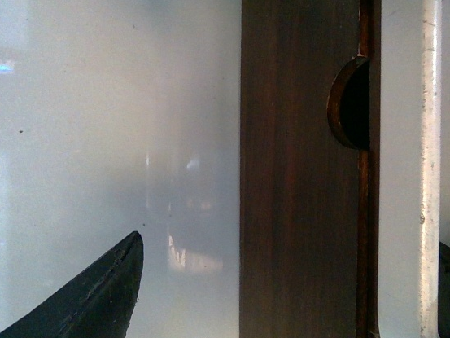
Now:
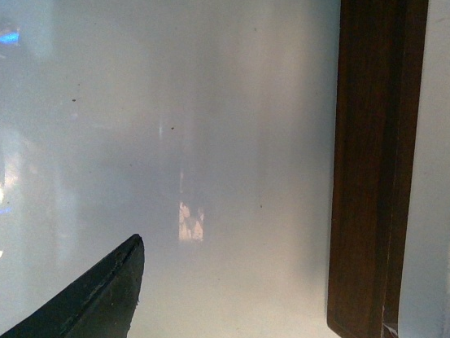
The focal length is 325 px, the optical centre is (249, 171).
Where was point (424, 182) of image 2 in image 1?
moved
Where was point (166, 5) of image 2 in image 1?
out of view
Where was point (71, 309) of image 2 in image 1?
on the gripper
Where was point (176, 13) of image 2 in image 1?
out of view
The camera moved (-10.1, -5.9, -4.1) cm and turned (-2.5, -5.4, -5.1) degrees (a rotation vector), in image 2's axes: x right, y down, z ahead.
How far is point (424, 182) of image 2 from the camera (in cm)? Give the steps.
Same point in image 1: it moved, so can't triangulate
Depth: about 8.0 cm
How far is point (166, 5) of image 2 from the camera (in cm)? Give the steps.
Same point in image 1: out of view, so can't triangulate
Depth: about 19.2 cm
